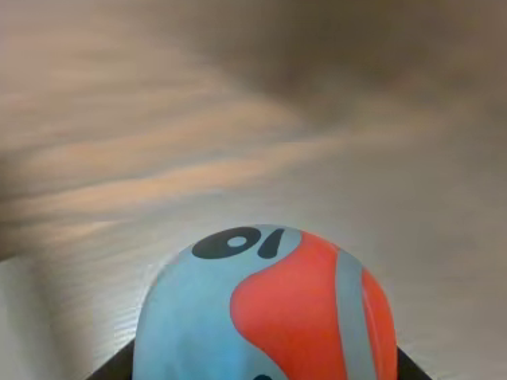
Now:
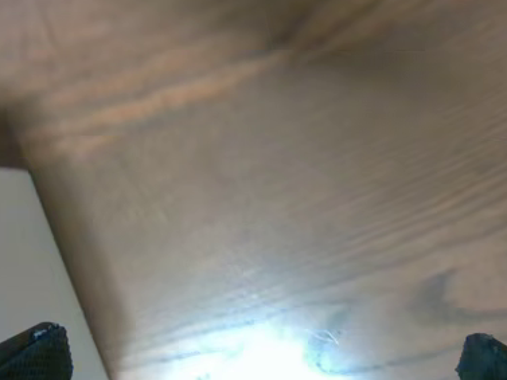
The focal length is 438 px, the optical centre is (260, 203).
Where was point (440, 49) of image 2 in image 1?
out of view
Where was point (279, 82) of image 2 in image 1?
[330, 172]
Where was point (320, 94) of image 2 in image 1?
[386, 193]
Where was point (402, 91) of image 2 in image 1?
[498, 198]
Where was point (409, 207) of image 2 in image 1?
[490, 351]
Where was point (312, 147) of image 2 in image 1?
[369, 263]
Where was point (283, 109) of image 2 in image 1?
[333, 209]
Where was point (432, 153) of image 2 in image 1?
out of view
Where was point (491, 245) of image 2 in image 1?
out of view
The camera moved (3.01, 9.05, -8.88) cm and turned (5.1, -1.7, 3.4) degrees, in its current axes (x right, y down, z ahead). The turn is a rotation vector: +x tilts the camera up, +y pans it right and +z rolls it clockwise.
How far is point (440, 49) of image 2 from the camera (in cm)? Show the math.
Match in image 1: out of view, so can't triangulate
Depth ≈ 31.1 cm
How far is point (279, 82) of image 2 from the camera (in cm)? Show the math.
Match in image 1: (330, 172)
Lens distortion: small
Without the rotation = (330, 172) rotated by (-5.1, 1.7, -3.4) degrees = (342, 206)
Disparity in y = 206 - 82 = 124 px
Pixels from centre = 206 - 203 = 3 px
Depth = (focal length × move down - pixels from centre × move ahead) / disparity = (438 × 9.05 - 3 × (-8.88)) / 124 = (3963.9 - (-26.64)) / 124 = 3990.54 / 124 = 32.2 cm
